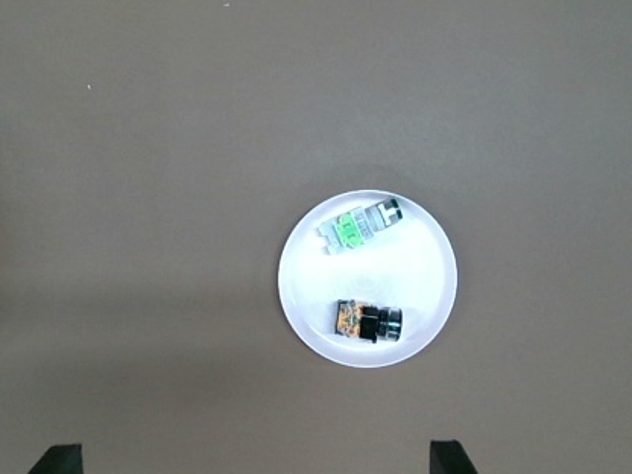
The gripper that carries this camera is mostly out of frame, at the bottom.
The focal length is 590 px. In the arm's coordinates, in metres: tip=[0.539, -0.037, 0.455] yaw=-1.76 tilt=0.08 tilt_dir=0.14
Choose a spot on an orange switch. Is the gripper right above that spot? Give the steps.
Orange switch: pixel (365, 321)
Going straight down, the gripper lands at: (292, 278)
Error right in the image ≈ 0.074 m
Error up in the image ≈ -0.044 m
Image right, in the arm's axes = (cos(yaw), sin(yaw)) = (cos(-1.76), sin(-1.76)) = (-0.188, -0.982)
Image up, in the arm's axes = (-sin(yaw), cos(yaw)) = (0.982, -0.188)
Move = error right · image right + error up · image up = 0.074 · (-0.188, -0.982) + (-0.044) · (0.982, -0.188) = (-0.057, -0.064) m
Goal = tip + move = (0.539, -0.037) + (-0.057, -0.064) = (0.482, -0.101) m
Distance to move = √((-0.057)² + (-0.064)²) = 0.086 m
Lined up (within 0.02 m)? 0.086 ≥ 0.02, so no
